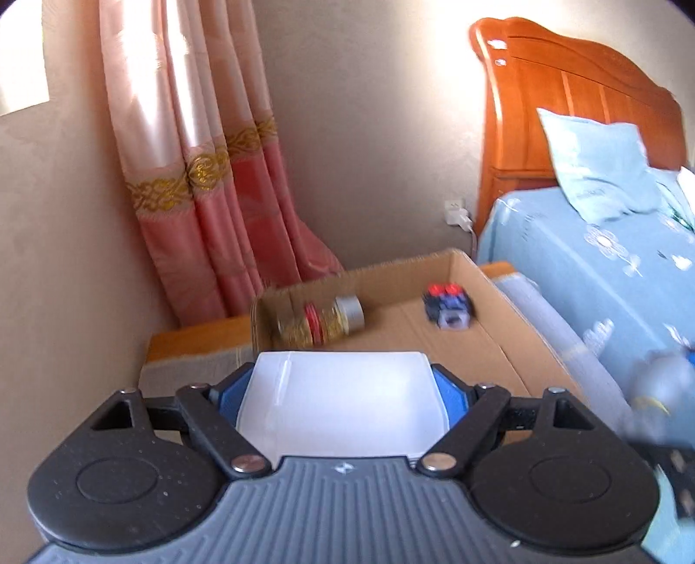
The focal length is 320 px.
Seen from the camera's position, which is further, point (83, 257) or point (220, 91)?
point (220, 91)

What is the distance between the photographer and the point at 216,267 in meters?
0.47

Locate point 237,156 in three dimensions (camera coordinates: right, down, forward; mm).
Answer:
(-189, -245, 524)

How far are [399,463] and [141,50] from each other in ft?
1.49

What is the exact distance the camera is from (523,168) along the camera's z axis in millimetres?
863

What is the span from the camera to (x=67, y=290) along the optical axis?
0.24m

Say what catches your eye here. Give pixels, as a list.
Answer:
- white case (343, 408)

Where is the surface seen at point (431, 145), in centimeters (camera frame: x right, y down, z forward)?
(28.3, -47.1, 93.9)

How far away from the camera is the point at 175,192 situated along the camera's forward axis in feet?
1.19

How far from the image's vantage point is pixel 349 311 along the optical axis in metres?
0.34

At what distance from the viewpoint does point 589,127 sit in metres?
0.76

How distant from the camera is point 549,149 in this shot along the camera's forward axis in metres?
0.82

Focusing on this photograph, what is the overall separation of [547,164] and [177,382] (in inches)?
45.34

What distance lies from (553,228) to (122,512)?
94.8 cm

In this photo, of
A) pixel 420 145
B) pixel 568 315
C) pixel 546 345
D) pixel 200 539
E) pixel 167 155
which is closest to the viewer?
pixel 200 539

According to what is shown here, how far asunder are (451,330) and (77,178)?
0.47 m

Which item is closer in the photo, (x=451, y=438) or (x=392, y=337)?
(x=451, y=438)

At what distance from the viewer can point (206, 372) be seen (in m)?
0.34
